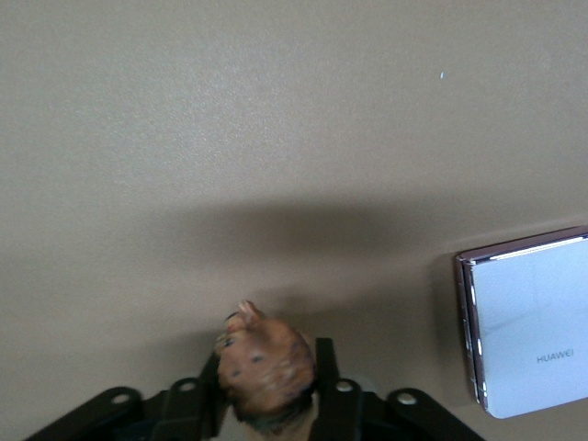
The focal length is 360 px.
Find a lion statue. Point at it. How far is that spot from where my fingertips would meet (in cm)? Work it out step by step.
Where the fingertips would meet: at (274, 359), depth ≈ 16.4 cm
Lion statue: at (264, 367), depth ≈ 11.9 cm
Forward = object depth − fingertip depth = 11.9 − 16.4 = -4.5 cm
Right of the fingertips ≈ -0.1 cm
Down from the fingertips ≈ -1.5 cm
Distance = √(forward² + right² + down²) = √((-4.5)² + (-0.1)² + (-1.5)²) = 4.7 cm
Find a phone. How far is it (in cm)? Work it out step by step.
Pixel: (533, 322)
Opposite edges: (518, 239), (545, 408)
Size in pixels = √((545 − 518)² + (408 − 239)²) = 171 px
True size ≈ 8.5 cm
Distance from the camera = focal length × true size / size in pixels = 360 × 8.5 / 171 = 17.9 cm
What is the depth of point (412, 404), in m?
0.10
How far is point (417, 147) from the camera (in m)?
0.17
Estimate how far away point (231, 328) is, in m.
0.13
